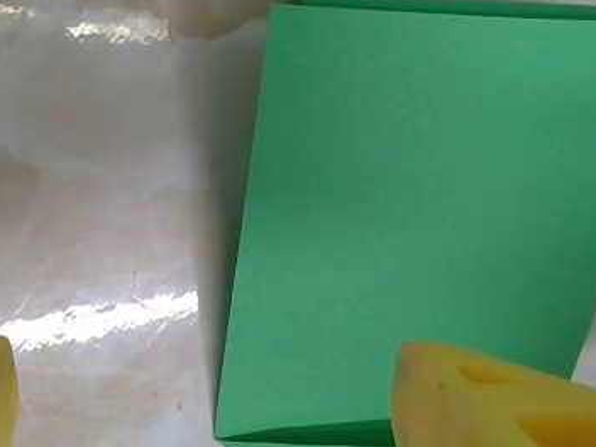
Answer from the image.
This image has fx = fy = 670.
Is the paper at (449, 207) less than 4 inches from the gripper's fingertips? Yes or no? yes
